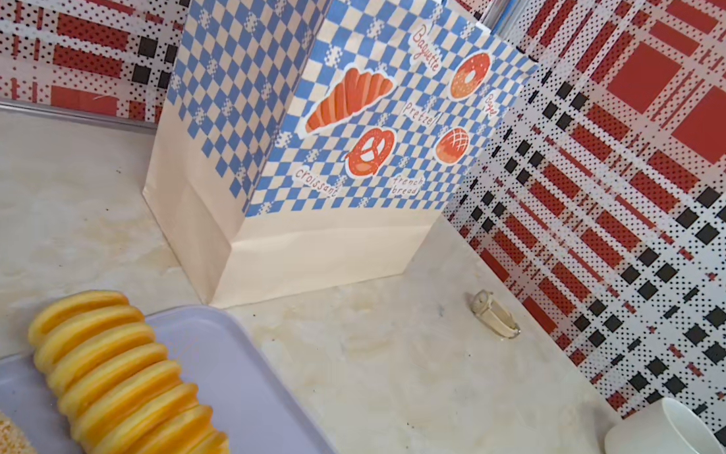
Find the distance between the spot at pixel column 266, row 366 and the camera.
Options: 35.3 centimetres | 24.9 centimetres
35.3 centimetres
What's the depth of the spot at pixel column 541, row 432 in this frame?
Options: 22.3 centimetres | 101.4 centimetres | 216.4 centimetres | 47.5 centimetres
47.5 centimetres
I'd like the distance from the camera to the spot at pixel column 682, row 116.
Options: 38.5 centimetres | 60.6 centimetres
60.6 centimetres
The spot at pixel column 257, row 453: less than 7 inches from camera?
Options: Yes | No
No
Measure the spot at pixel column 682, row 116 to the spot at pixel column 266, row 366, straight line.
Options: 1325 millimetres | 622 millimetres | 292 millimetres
622 millimetres
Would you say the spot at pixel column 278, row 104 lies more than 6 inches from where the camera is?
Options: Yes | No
Yes
